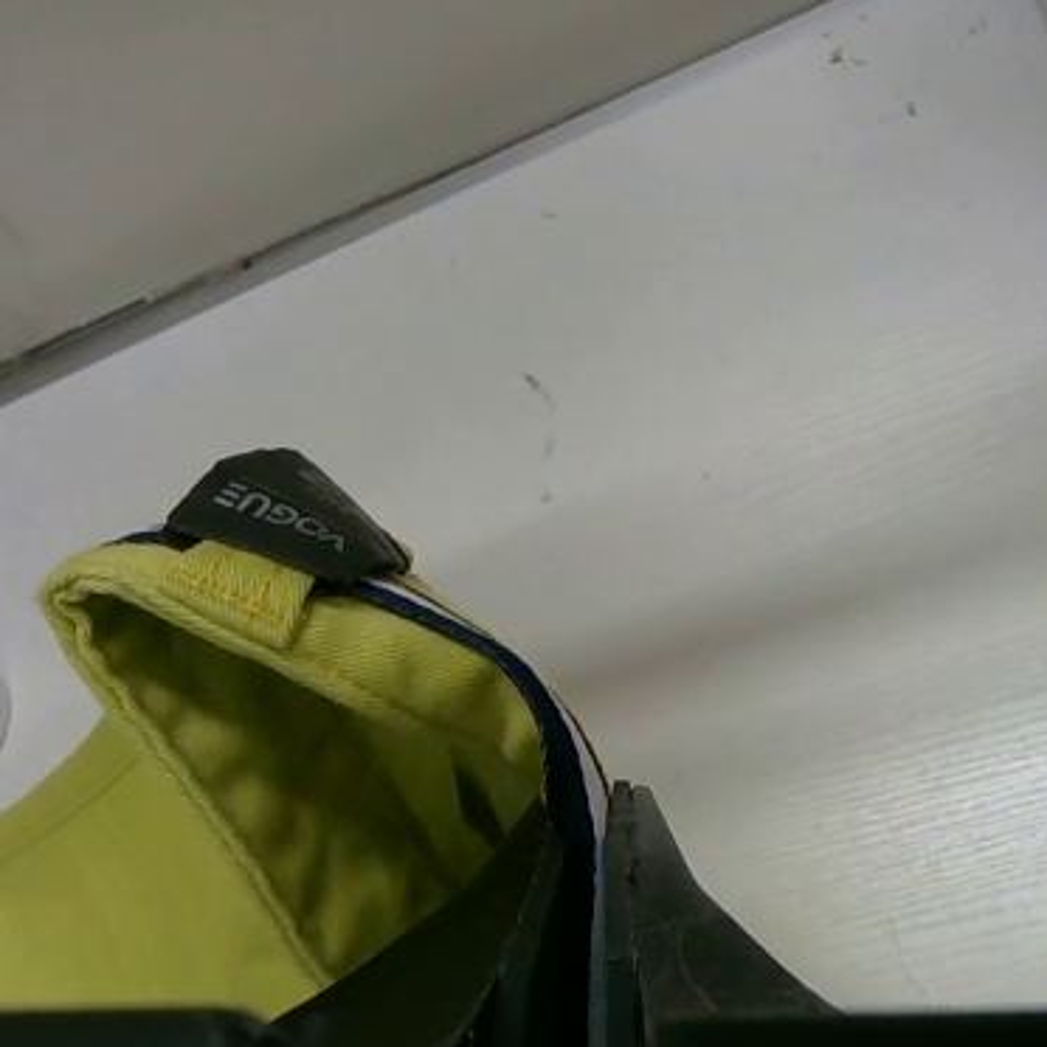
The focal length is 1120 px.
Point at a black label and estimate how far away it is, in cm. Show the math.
Pixel: (265, 508)
Edges: (194, 486), (391, 536)
Size in the image = sqrt((391 - 194)^2 + (536 - 486)^2) = 203 px
Physical size: about 2.1 cm
Distance = focal length * physical size / size in the image = 1120 * 2.1 / 203 = 11.6 cm
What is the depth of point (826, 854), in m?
0.329
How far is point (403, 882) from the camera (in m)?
0.155
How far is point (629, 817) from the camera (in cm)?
13.1
